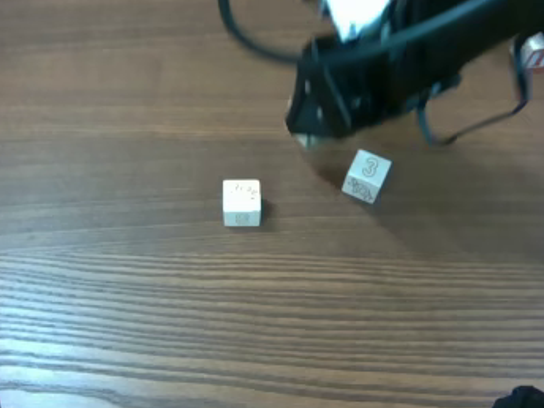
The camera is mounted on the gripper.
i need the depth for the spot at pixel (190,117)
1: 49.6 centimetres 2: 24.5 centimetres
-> 1
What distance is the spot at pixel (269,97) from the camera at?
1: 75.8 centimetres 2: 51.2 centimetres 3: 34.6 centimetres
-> 2
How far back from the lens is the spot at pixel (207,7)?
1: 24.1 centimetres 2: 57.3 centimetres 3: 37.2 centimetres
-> 2
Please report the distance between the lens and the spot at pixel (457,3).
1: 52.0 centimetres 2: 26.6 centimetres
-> 2
